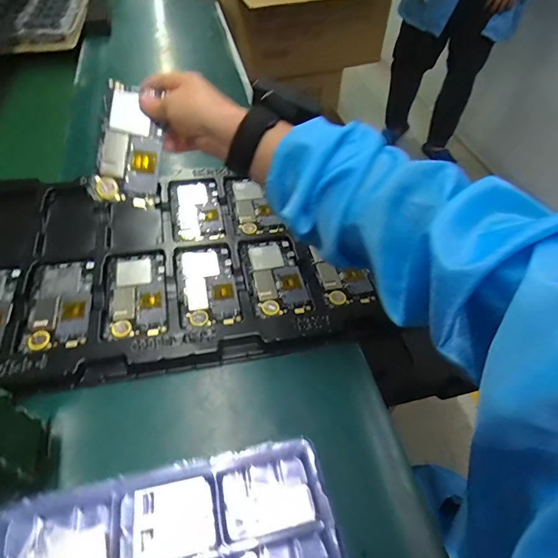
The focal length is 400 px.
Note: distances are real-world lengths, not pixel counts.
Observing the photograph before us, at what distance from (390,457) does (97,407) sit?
28.3cm

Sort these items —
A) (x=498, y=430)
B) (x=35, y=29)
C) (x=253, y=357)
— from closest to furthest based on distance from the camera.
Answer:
(x=498, y=430)
(x=253, y=357)
(x=35, y=29)

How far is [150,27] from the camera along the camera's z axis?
1.28 m

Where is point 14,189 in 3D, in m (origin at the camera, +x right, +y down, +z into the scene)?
(-0.377, -0.127, 0.571)

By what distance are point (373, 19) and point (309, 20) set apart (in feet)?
0.60

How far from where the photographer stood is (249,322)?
0.45m

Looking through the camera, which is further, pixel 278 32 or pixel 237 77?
pixel 278 32

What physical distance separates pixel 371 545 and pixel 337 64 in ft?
4.65

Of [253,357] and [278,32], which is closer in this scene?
[253,357]

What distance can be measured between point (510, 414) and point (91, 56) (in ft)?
3.38

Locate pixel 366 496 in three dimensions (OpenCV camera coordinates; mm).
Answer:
(77, 191, 352)

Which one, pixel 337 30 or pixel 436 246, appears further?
pixel 337 30

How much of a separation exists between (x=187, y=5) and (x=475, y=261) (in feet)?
5.34

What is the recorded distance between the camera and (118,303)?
0.46m

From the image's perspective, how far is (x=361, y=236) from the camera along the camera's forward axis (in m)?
0.33

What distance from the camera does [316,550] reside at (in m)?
0.25

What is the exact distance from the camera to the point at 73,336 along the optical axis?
426mm

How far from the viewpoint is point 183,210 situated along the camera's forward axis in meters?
0.58

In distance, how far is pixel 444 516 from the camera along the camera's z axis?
42.4cm

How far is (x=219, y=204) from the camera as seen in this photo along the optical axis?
581 millimetres

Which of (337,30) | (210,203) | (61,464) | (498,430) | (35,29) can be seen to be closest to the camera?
(498,430)

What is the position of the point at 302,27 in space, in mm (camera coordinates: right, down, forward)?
(68, -738, 1174)

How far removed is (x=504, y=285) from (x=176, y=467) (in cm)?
23.7
